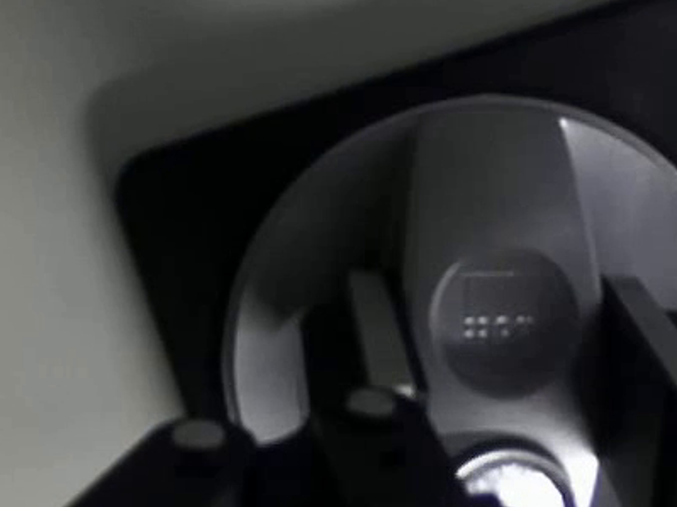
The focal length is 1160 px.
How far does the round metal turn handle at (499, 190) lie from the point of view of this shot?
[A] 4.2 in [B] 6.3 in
B
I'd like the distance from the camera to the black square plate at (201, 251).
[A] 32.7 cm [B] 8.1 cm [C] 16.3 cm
C
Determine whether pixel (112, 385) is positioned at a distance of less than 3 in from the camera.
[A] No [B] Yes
A
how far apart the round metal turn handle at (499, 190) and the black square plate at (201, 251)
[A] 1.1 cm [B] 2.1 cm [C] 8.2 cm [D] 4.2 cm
D
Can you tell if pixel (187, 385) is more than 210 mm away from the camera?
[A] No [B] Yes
A
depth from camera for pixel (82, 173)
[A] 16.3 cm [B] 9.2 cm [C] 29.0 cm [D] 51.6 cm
A
